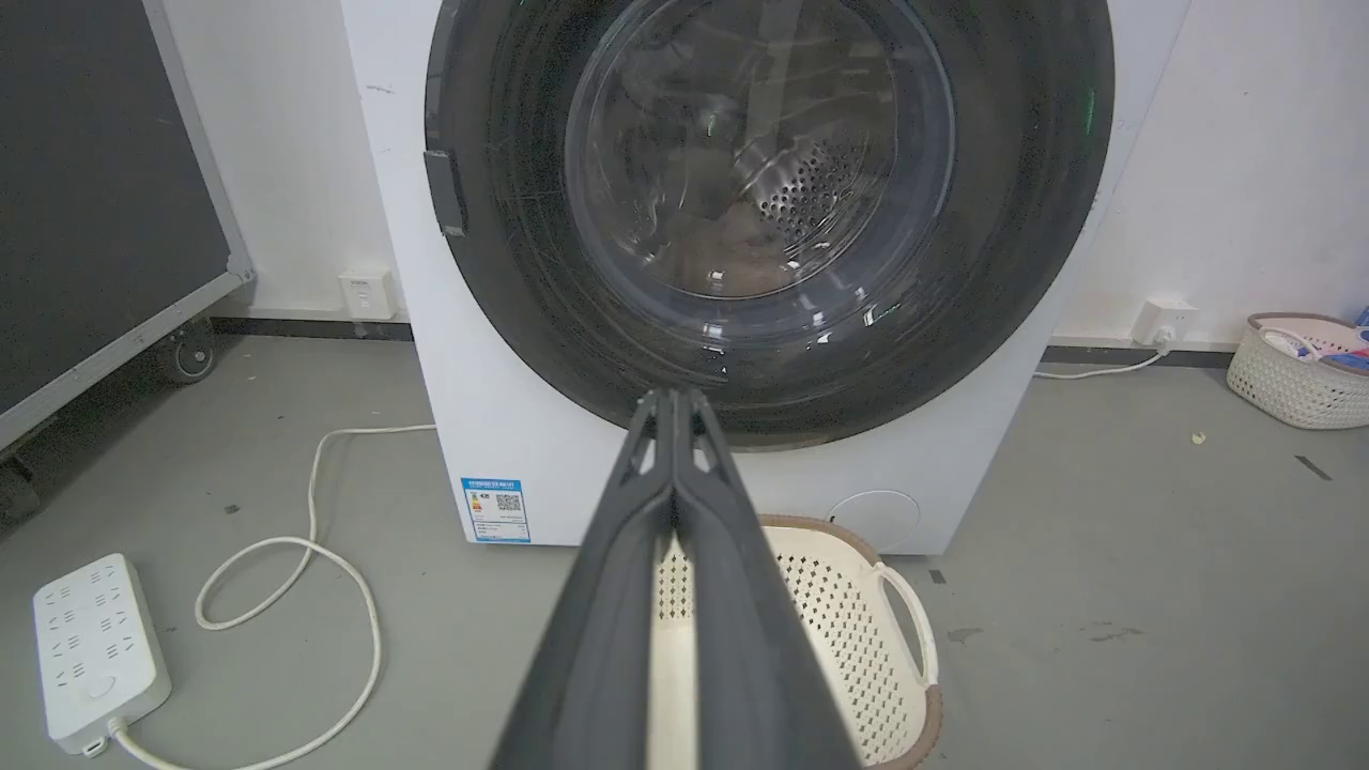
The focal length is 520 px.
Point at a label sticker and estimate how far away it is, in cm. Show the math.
Position in the image: (496, 509)
Edges: (468, 510), (524, 510)
Size in pixels = 524 - 468 = 56 px
Physical size ≈ 6.7 cm
Depth = focal length · physical size / size in pixels = 520 · 6.7 / 56 = 62.2 cm
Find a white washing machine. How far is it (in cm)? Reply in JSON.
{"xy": [749, 199], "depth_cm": 46.8}
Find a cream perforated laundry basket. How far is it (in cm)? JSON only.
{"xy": [886, 691], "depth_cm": 46.7}
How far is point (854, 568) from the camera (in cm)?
53.4
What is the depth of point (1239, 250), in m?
1.013
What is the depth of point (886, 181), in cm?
45.2
